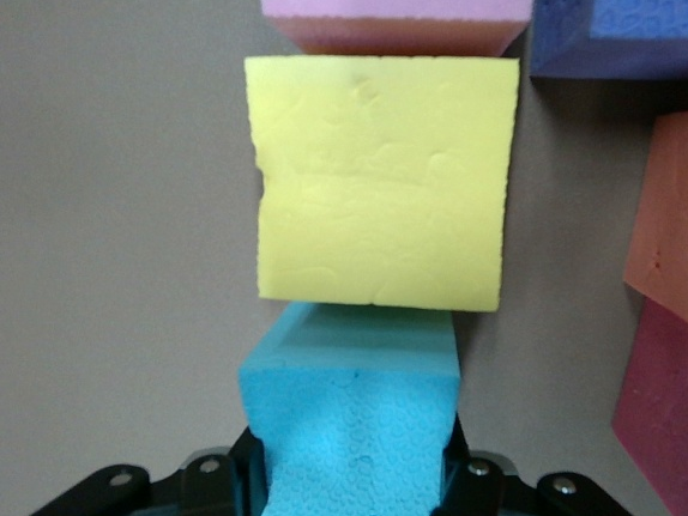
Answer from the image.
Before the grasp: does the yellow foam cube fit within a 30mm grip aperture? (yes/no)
No
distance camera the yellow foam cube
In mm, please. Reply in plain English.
108mm or so.
